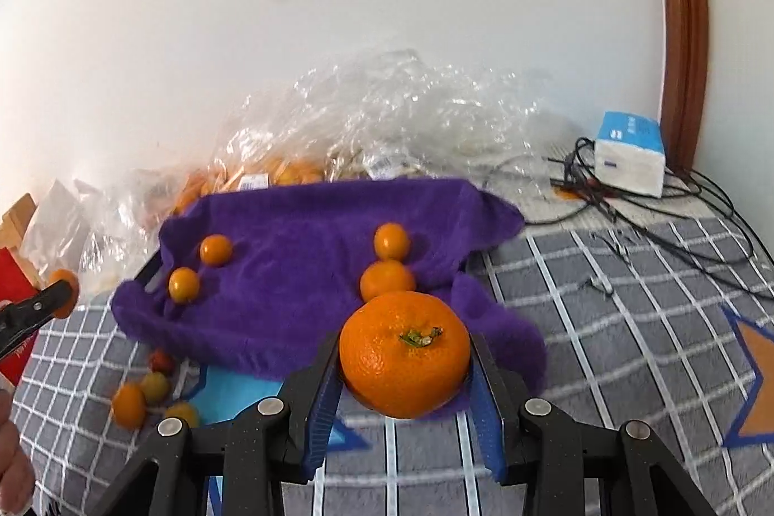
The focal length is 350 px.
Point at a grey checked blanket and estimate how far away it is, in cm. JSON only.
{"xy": [621, 298], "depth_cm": 21.9}
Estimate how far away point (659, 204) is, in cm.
31.7
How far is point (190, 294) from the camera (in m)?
0.275
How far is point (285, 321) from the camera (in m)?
0.257
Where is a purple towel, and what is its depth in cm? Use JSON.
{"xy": [308, 276], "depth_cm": 29.4}
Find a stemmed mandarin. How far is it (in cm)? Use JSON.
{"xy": [404, 355], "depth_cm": 9.4}
